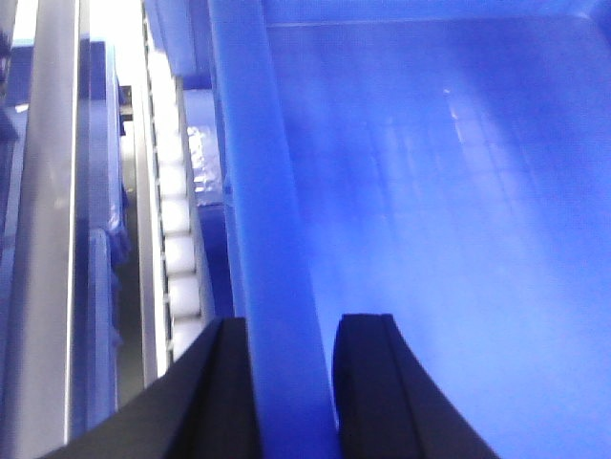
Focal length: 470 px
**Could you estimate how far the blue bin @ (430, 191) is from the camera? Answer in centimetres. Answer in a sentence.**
The distance from the camera to the blue bin @ (430, 191) is 29.0 centimeters.

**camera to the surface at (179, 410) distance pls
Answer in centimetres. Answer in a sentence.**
The estimated depth of the surface at (179, 410) from the camera is 7.2 centimeters.

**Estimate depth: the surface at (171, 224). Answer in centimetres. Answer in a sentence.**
Relative to the camera, the surface at (171, 224) sits at a depth of 39.6 centimeters.

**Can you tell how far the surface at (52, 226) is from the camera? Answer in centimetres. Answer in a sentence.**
The picture puts the surface at (52, 226) at a depth of 32.0 centimeters.

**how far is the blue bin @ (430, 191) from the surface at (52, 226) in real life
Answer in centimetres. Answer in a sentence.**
distance from the surface at (52, 226) to the blue bin @ (430, 191) is roughly 25.2 centimeters

